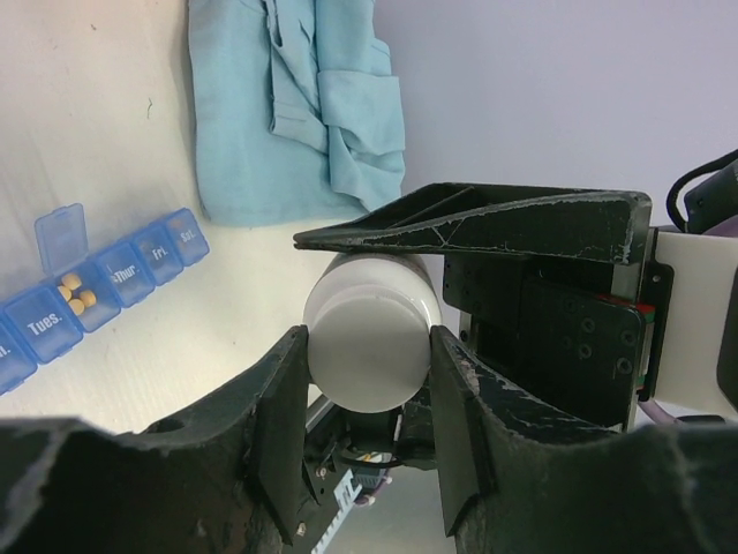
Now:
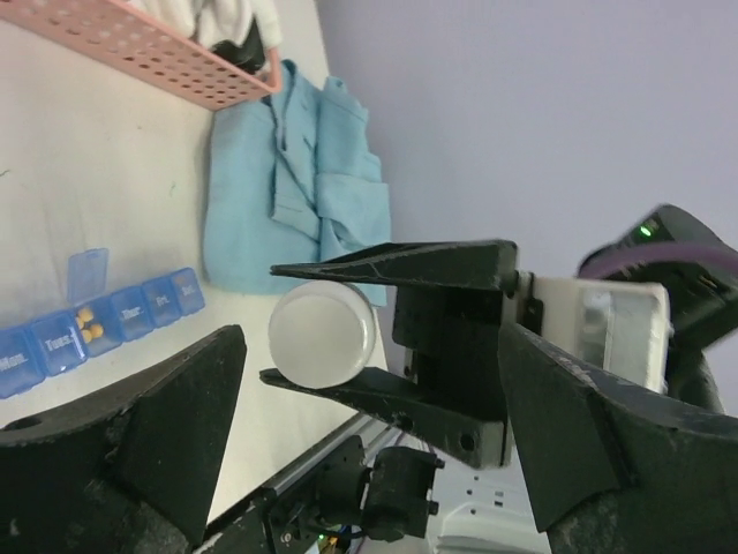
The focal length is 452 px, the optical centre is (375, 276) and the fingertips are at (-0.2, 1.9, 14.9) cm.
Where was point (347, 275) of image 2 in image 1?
[402, 245]
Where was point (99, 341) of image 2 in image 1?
[94, 309]
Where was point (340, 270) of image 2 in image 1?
[392, 239]
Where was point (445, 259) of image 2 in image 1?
[541, 219]
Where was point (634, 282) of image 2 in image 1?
out of view
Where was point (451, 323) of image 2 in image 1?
[533, 291]
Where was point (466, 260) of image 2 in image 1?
[575, 222]
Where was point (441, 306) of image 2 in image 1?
[517, 266]
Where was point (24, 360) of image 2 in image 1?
[7, 352]
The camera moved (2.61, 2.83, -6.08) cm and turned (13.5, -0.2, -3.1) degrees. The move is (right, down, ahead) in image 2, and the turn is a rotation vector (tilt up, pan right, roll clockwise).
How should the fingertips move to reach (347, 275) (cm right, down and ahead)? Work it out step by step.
Match in image 1: (402, 245)
Lens distortion: small
Corrected for the turn = (402, 245) rotated by (-13.5, 0.2, 3.1) degrees = (403, 354)
Parallax in y = 354 − 275 = 79 px
Pixels from centre = 354 − 276 = 78 px
Depth = (focal length × move down − pixels from centre × move ahead) / parallax = (452 × 2.83 − 78 × (-6.08)) / 79 = (1279.16 − (-474.24)) / 79 = 1753.4 / 79 = 22.2 cm
Right of the camera = (x − centre x) × depth / focal length = (347 − 375) × 22.2 / 452 = -1.4 cm
Down from the camera = (y − centre y) × depth / focal length = (275 − 276) × 22.2 / 452 = 0.0 cm
From the fingertips = (right, down, depth) − fingertips = (-1.4, 0.0, 22.2) − (-0.2, 1.9, 14.9) = (-1.2, -1.9, 7.3) cm
Between the fingers? no
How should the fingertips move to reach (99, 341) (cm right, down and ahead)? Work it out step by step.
Match in image 1: (94, 309)
Lens distortion: small
Corrected for the turn = (94, 309) rotated by (-13.5, 0.2, 3.1) degrees = (80, 404)
Parallax in y = 404 − 341 = 63 px
Pixels from centre = 404 − 276 = 128 px
Depth = (focal length × move down − pixels from centre × move ahead) / parallax = (452 × 2.83 − 128 × (-6.08)) / 63 = (1279.16 − (-778.24)) / 63 = 2057.4 / 63 = 32.7 cm
Right of the camera ≈ -20.3 cm
Down from the camera ≈ 4.8 cm
From the fingertips = (right, down, depth) − fingertips = (-20.3, 4.8, 32.7) − (-0.2, 1.9, 14.9) = (-20.1, 2.9, 17.8) cm
Between the fingers? no
